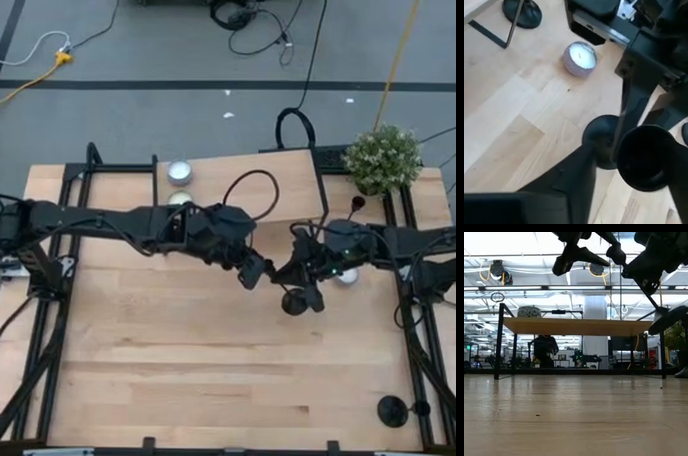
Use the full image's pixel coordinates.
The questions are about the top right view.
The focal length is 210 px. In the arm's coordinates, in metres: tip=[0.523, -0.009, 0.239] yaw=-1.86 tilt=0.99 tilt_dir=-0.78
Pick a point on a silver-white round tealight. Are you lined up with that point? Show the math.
Silver-white round tealight: at (580, 58)
Where the gripper would land if lowered straight down: (627, 145)
Error right in the picture: about 0.058 m, ignoring height (the point only appears left of the landing spot because of the viewpoint)
Error up in the picture: about 0.218 m
Picture right, in the arm's axes = (cos(yaw), sin(yaw)) = (cos(-1.86), sin(-1.86)) = (-0.285, -0.958)
Picture up, in the arm's axes = (-sin(yaw), cos(yaw)) = (0.958, -0.285)
Move = error right * picture right + error up * picture up = 0.058 * (-0.285, -0.958) + 0.218 * (0.958, -0.285) = (0.192, -0.118) m
Target = tip + move = (0.523, -0.009) + (0.192, -0.118) = (0.715, -0.127) m
Distance to move = sqrt(0.192^2 + (-0.118)^2) = 0.225 m
Lined up (within 0.02 m)? 0.225 >= 0.02, so no
